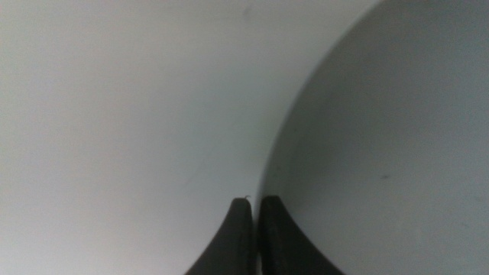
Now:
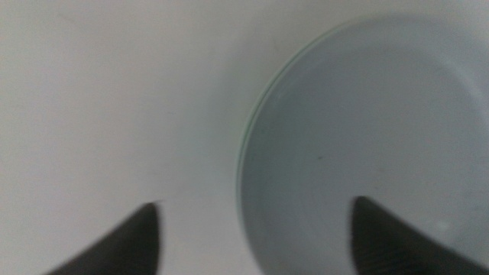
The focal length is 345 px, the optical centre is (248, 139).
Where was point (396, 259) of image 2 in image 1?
on the gripper
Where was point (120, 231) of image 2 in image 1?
on the gripper
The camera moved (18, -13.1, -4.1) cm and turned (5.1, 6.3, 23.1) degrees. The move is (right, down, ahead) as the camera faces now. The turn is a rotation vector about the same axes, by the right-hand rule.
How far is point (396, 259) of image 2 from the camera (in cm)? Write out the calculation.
In image 1: it moves with the camera, so can't triangulate
Depth by eye ≈ 8.7 cm
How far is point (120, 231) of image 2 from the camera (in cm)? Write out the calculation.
In image 1: it moves with the camera, so can't triangulate
Depth by eye ≈ 9.5 cm
